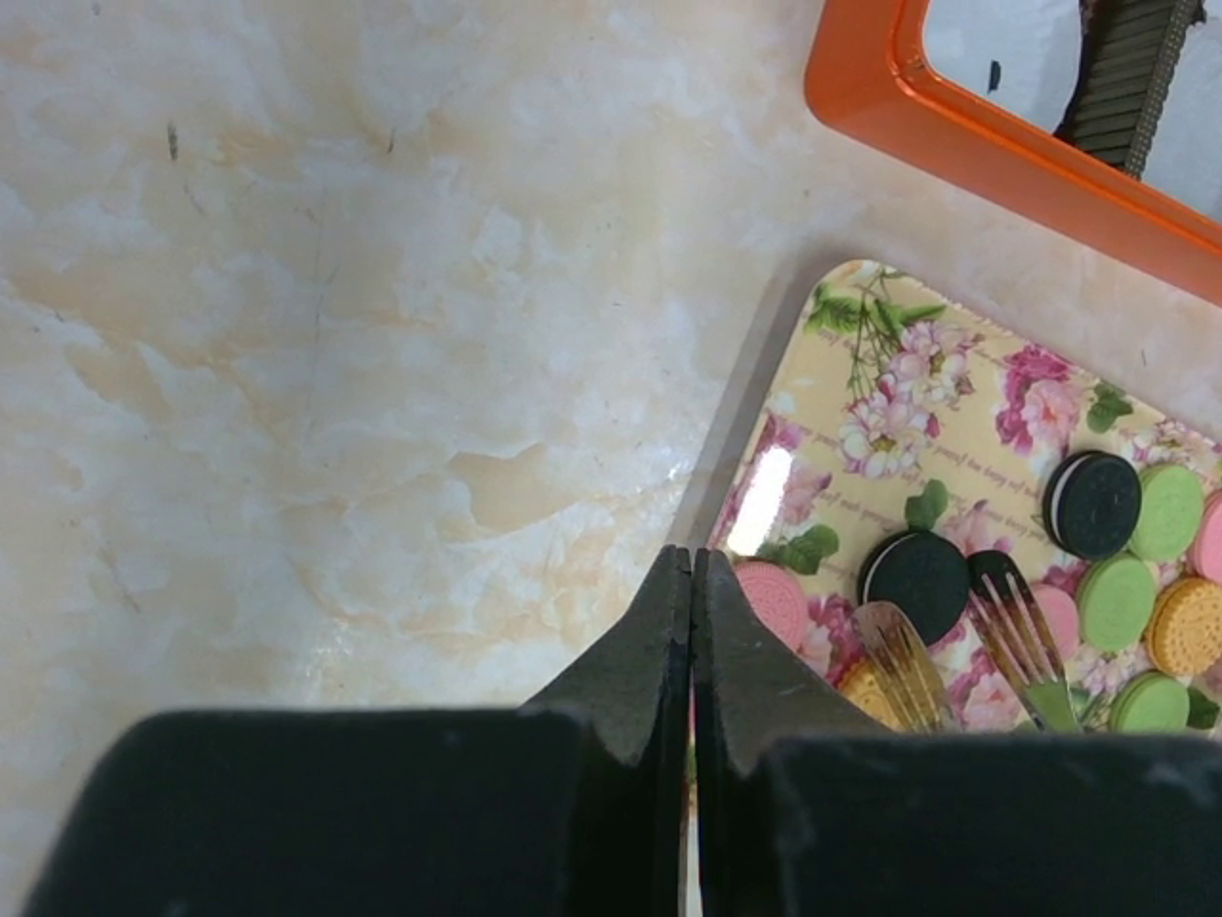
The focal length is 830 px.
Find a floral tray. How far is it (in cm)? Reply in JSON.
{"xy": [925, 419], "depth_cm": 32.1}
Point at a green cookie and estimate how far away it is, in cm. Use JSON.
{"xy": [1121, 587], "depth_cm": 36.6}
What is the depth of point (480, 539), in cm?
27.2
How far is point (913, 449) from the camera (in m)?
0.322
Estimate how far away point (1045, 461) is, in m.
0.346
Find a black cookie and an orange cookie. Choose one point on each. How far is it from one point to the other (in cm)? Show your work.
Black cookie: at (913, 572), depth ≈ 32.1 cm
Orange cookie: at (1194, 616), depth ≈ 38.3 cm
Offset in the image plane ≈ 15.2 cm
Depth offset = 38.3 − 32.1 = 6.2 cm
Distance = √(offset in the image plane² + depth offset²) = √(15.2² + 6.2²) = 16.4 cm
